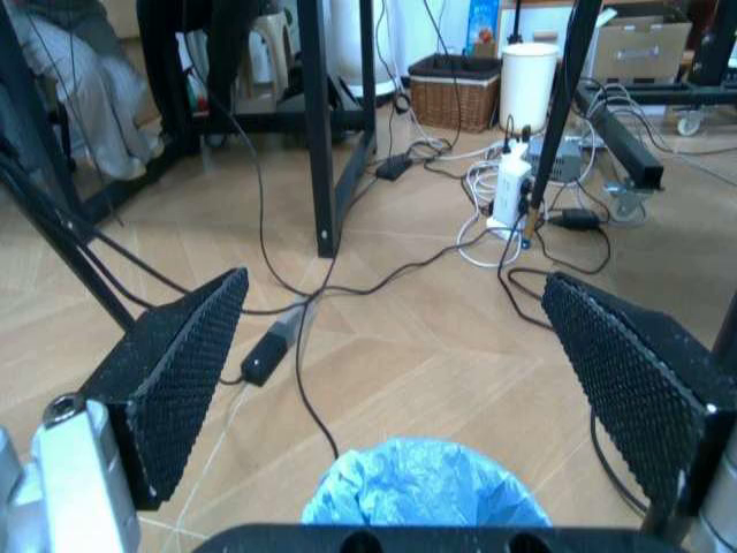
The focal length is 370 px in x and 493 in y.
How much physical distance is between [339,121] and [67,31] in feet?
3.171

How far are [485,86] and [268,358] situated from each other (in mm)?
1459

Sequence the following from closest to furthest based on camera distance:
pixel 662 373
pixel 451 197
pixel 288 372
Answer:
pixel 662 373
pixel 288 372
pixel 451 197

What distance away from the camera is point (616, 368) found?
9.7 centimetres

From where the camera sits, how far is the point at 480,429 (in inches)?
26.68

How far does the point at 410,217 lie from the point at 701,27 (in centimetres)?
181.5

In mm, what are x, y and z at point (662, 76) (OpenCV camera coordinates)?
(1437, -746, 1799)

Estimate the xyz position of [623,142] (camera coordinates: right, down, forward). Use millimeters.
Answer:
(827, -336, 1194)

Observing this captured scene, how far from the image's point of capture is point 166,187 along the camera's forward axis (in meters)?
1.582

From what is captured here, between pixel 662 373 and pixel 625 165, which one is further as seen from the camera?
pixel 625 165

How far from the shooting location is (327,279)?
1031 millimetres

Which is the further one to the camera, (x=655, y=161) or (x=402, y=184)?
(x=402, y=184)

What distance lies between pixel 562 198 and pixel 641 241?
265 millimetres

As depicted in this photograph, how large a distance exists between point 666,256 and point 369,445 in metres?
0.938

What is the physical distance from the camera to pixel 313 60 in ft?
2.904

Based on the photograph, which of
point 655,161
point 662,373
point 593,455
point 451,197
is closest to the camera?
point 662,373

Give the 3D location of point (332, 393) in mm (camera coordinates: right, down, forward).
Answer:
(-70, 170, 755)

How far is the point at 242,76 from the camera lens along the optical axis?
2.108m

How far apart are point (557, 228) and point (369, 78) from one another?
2.967ft

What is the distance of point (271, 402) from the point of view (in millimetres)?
748

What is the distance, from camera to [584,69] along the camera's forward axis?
192.8cm

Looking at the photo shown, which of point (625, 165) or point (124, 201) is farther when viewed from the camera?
point (124, 201)

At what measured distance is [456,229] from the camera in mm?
1180
